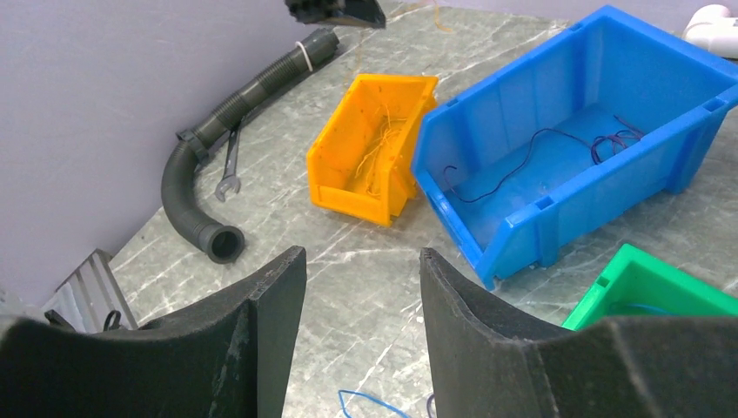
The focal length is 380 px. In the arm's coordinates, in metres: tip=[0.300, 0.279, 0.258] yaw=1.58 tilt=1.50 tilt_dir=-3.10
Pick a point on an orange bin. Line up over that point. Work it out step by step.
Orange bin: at (359, 154)
Going straight down, the gripper lands at: (477, 377)
Error right in the image: about -0.115 m
Error up in the image: about 0.297 m
Image right, in the arm's axes = (cos(yaw), sin(yaw)) = (cos(1.58), sin(1.58)) = (-0.009, 1.000)
Image up, in the arm's axes = (-sin(yaw), cos(yaw)) = (-1.000, -0.009)
Move = error right * image right + error up * image up = -0.115 * (-0.009, 1.000) + 0.297 * (-1.000, -0.009) = (-0.296, -0.118) m
Goal = tip + move = (0.300, 0.279) + (-0.296, -0.118) = (0.004, 0.161) m
Distance to move = sqrt((-0.296)^2 + (-0.118)^2) = 0.319 m
Lined up before moving (within 0.02 m)? 0.319 >= 0.02, so no
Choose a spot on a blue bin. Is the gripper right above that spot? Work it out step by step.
Blue bin: at (613, 78)
Going straight down, the gripper lands at: (477, 377)
Error right in the image: about 0.189 m
Error up in the image: about 0.257 m
Image right, in the arm's axes = (cos(yaw), sin(yaw)) = (cos(1.58), sin(1.58)) = (-0.009, 1.000)
Image up, in the arm's axes = (-sin(yaw), cos(yaw)) = (-1.000, -0.009)
Move = error right * image right + error up * image up = 0.189 * (-0.009, 1.000) + 0.257 * (-1.000, -0.009) = (-0.259, 0.187) m
Goal = tip + move = (0.300, 0.279) + (-0.259, 0.187) = (0.041, 0.466) m
Distance to move = sqrt((-0.259)^2 + 0.187^2) = 0.319 m
Lined up (within 0.02 m)? 0.319 >= 0.02, so no
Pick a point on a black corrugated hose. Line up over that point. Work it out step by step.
Black corrugated hose: at (218, 239)
Going straight down, the gripper lands at: (477, 377)
Error right in the image: about -0.311 m
Error up in the image: about 0.190 m
Image right, in the arm's axes = (cos(yaw), sin(yaw)) = (cos(1.58), sin(1.58)) = (-0.009, 1.000)
Image up, in the arm's axes = (-sin(yaw), cos(yaw)) = (-1.000, -0.009)
Move = error right * image right + error up * image up = -0.311 * (-0.009, 1.000) + 0.190 * (-1.000, -0.009) = (-0.187, -0.313) m
Goal = tip + move = (0.300, 0.279) + (-0.187, -0.313) = (0.113, -0.034) m
Distance to move = sqrt((-0.187)^2 + (-0.313)^2) = 0.365 m
Lined up before moving (within 0.02 m)? 0.365 >= 0.02, so no
